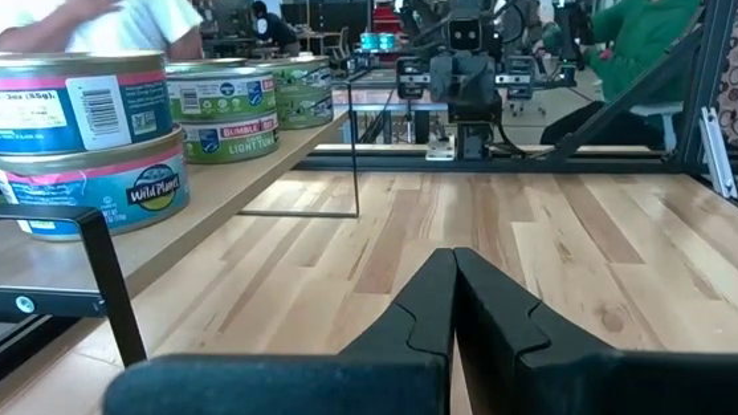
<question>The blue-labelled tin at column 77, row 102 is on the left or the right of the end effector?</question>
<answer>left</answer>
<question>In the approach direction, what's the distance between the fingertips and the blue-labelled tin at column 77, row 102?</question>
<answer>approximately 0.092 metres</answer>
